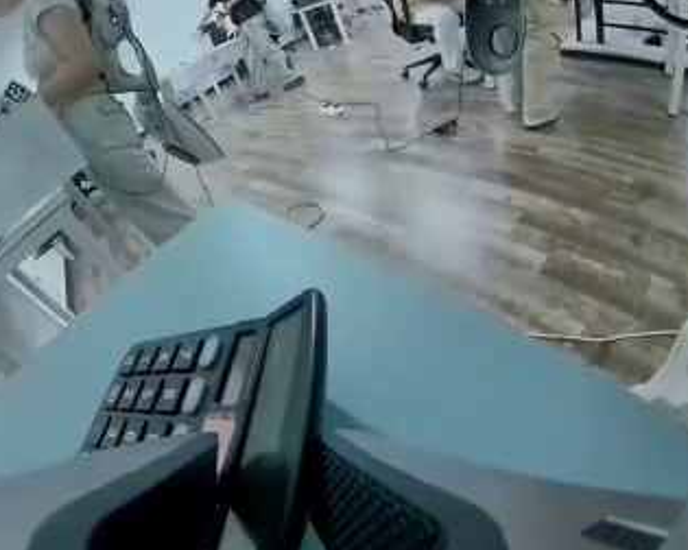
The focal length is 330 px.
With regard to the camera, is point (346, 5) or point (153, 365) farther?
point (346, 5)

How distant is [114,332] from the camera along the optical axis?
0.674ft

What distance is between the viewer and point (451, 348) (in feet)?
0.481

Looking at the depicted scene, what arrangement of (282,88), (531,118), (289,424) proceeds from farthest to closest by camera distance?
(282,88)
(531,118)
(289,424)

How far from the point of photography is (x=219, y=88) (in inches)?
164.89

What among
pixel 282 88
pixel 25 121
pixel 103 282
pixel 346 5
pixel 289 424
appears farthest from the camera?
pixel 346 5

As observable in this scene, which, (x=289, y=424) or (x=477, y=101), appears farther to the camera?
(x=477, y=101)

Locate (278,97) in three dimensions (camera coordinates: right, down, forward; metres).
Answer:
(-0.658, -1.977, 3.303)

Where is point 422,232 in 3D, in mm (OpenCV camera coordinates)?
(323, -172, 1353)

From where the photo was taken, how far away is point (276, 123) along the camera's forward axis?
273.8 cm

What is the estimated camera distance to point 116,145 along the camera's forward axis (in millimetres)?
796

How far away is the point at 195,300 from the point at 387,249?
3.853 feet

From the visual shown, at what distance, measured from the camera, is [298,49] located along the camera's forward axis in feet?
14.885

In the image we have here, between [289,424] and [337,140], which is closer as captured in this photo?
[289,424]

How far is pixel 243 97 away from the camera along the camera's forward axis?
151.14 inches

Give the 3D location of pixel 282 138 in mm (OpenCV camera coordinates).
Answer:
(-459, -1098, 2473)

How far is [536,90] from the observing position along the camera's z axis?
151.3 centimetres

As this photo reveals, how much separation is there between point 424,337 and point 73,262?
3.221 m

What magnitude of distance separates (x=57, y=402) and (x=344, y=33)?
5.129 metres

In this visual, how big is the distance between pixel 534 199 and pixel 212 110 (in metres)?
4.100

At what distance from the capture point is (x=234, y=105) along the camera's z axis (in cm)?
366.9

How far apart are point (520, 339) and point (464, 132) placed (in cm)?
192.8

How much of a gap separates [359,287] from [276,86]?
13.829 feet
